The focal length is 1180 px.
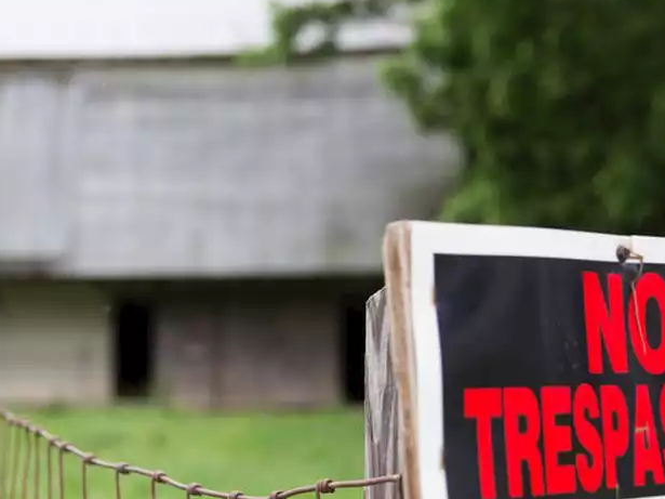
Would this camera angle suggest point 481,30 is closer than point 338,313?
Yes

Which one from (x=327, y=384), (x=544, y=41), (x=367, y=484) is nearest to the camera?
(x=367, y=484)

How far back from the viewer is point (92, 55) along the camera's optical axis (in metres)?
17.4

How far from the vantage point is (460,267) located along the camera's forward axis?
3.64 ft

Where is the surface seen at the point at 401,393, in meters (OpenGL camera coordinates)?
(0.06, -0.13, -1.06)

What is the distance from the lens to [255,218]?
683 inches

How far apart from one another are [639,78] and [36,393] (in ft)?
39.6

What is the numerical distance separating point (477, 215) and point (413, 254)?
10.2m

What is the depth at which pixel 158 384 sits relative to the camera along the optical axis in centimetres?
1845

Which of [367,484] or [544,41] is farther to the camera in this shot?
[544,41]

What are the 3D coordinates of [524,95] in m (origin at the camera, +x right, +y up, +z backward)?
(1.68, 1.34, -10.43)

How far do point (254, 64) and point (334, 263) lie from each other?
3237mm

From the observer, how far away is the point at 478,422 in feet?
3.61

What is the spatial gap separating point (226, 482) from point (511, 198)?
12.1ft

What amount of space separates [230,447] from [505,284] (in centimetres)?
1050

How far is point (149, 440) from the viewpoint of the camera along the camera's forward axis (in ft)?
39.1

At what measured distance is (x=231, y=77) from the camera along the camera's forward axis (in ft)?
56.7

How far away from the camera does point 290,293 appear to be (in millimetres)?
18422

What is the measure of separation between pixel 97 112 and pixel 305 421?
6.17 metres

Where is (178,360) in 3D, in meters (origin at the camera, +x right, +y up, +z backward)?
(-2.41, -1.75, -18.41)

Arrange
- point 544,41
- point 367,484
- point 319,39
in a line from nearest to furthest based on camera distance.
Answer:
point 367,484, point 544,41, point 319,39

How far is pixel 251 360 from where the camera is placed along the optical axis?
720 inches
